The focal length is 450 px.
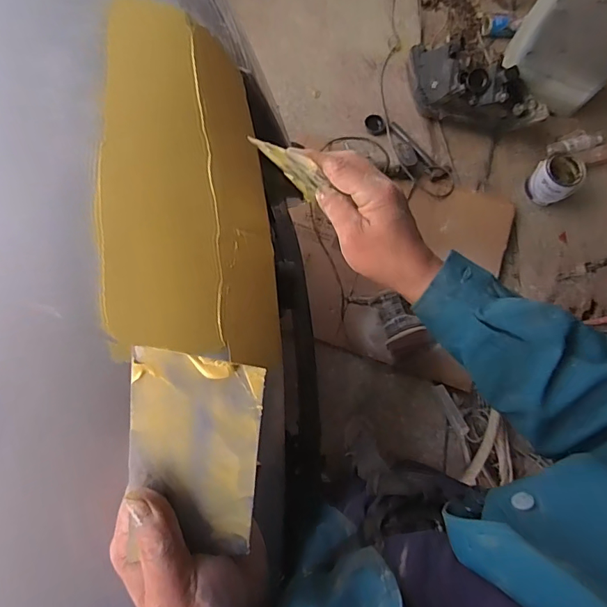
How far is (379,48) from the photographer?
193.4 cm

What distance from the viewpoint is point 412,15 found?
192.1cm

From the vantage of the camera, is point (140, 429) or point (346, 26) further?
point (346, 26)

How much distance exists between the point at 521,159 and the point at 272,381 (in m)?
1.733

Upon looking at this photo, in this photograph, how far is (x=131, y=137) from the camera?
0.420m

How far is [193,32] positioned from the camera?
1.623 ft

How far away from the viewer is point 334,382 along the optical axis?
59.08 inches

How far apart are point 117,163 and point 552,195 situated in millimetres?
1685

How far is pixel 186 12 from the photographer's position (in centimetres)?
49.8

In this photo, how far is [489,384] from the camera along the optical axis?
0.418 metres

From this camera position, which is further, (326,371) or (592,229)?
(592,229)

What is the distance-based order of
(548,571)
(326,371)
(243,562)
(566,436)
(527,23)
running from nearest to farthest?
1. (548,571)
2. (243,562)
3. (566,436)
4. (326,371)
5. (527,23)

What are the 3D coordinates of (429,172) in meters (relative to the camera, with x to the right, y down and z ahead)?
(0.485, -0.504, 1.718)

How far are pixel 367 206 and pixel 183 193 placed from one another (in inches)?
6.89

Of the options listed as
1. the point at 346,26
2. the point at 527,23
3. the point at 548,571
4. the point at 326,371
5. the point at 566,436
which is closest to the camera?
the point at 548,571

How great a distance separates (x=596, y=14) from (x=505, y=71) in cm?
29.9

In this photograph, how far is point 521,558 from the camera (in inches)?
9.56

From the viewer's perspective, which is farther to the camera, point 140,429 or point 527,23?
point 527,23

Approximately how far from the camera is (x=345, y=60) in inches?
71.68

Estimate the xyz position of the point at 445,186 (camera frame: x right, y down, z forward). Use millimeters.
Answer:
(544, -448, 1721)

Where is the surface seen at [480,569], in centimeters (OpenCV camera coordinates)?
(10.6, 16.0, 26.9)

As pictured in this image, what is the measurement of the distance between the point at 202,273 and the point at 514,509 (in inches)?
12.29
